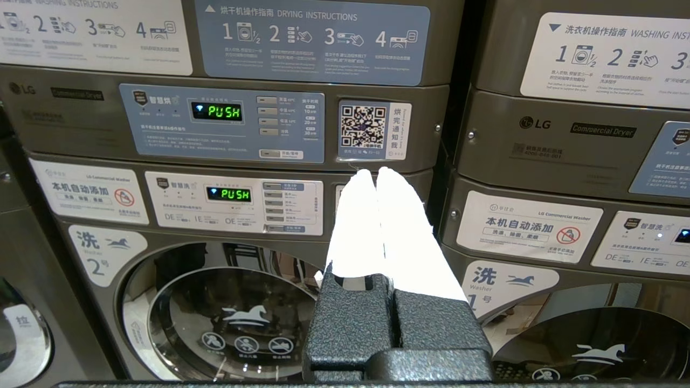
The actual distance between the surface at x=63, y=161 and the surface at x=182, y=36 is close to 11.8 inches.
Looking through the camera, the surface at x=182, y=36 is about 17.1 inches away.
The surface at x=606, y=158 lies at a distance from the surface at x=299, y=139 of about 16.5 inches.
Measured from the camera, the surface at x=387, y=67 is 17.7 inches away.
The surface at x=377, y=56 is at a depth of 17.5 inches.
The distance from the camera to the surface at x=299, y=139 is 19.7 inches.
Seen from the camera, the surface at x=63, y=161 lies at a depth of 21.5 inches.
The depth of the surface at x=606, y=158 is 18.3 inches.
